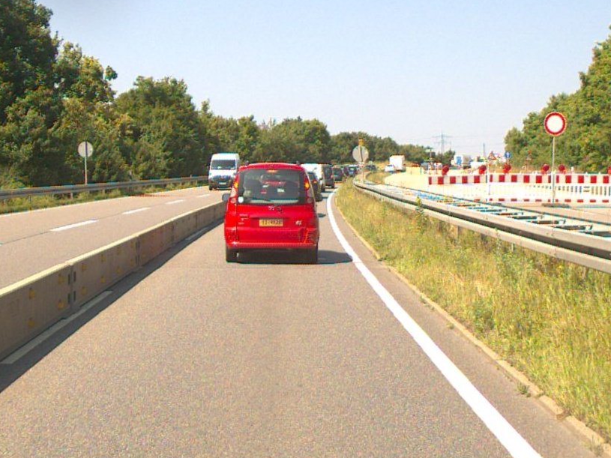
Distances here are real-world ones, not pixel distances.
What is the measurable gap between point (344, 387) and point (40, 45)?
196 feet

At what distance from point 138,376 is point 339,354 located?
1973mm

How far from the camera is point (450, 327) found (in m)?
12.2

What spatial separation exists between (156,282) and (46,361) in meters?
7.13

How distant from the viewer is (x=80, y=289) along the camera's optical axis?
13.5m

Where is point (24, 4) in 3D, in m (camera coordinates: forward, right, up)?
(66.74, -15.66, 11.90)

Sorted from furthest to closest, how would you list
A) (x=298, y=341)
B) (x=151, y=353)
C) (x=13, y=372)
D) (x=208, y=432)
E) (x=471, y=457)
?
(x=298, y=341)
(x=151, y=353)
(x=13, y=372)
(x=208, y=432)
(x=471, y=457)

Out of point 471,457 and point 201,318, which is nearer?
point 471,457

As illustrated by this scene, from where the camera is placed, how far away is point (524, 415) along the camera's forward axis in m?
7.80

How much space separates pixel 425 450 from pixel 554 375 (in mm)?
1602

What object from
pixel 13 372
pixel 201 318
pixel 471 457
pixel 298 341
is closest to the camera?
pixel 471 457

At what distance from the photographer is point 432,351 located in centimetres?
1048

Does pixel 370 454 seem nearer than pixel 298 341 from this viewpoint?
Yes

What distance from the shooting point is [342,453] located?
6.74 metres

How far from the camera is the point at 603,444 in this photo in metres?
6.89

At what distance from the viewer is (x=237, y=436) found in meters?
7.18

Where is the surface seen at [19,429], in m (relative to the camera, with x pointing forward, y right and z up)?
(7.21, -1.69, -1.13)

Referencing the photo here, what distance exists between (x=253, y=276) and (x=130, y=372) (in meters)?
8.68

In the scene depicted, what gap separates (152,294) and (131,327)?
3.29 metres

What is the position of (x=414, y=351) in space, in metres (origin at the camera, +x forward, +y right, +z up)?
(10.58, 0.95, -1.02)

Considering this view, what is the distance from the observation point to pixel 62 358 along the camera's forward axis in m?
10.0

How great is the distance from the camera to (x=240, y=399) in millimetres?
8311

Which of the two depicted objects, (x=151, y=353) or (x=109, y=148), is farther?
(x=109, y=148)
